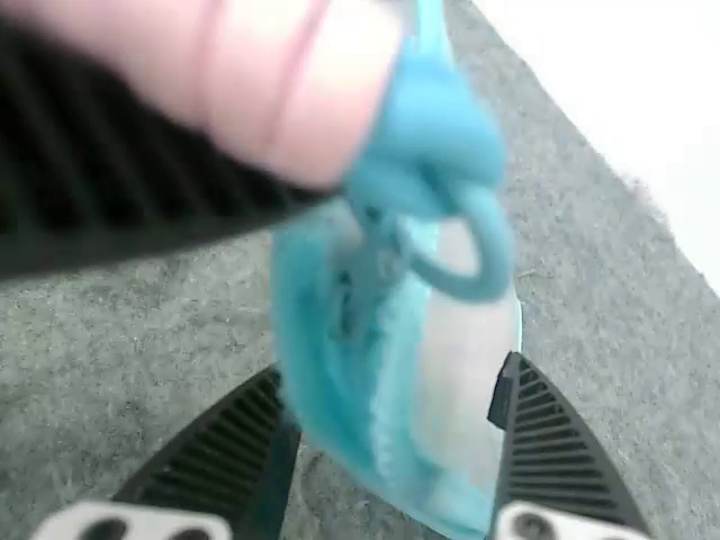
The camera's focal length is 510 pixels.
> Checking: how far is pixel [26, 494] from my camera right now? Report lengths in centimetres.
17.8 centimetres
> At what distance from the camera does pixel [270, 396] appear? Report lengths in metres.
0.109 metres
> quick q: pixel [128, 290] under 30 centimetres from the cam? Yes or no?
yes
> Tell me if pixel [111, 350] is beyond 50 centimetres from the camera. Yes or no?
no
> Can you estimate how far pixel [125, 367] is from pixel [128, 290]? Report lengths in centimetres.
3.5 centimetres
